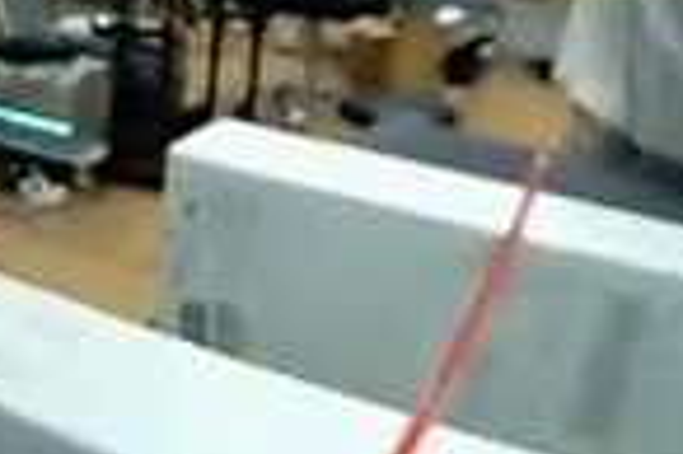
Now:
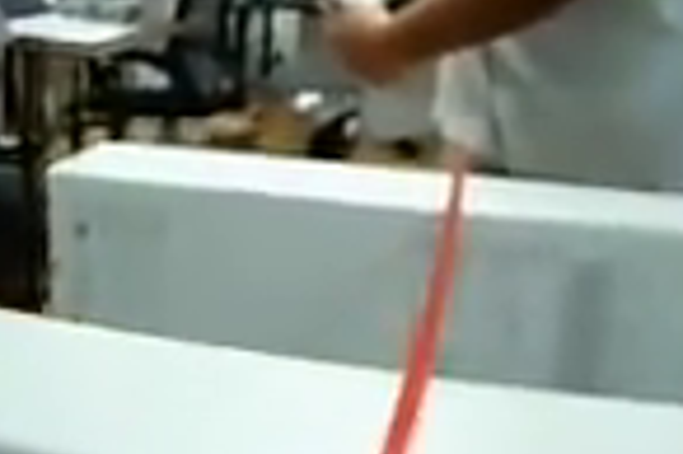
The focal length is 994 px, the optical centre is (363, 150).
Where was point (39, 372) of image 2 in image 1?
[127, 380]
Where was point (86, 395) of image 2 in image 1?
[160, 405]
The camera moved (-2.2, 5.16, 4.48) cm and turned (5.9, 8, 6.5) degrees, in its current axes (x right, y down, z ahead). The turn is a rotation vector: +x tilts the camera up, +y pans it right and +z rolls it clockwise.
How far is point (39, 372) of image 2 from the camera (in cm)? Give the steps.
In image 1: (127, 380)
Lens distortion: too large to triangulate
Estimated depth: about 19.8 cm
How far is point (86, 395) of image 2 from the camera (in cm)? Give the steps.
In image 1: (160, 405)
Lens distortion: too large to triangulate
Estimated depth: about 19.0 cm
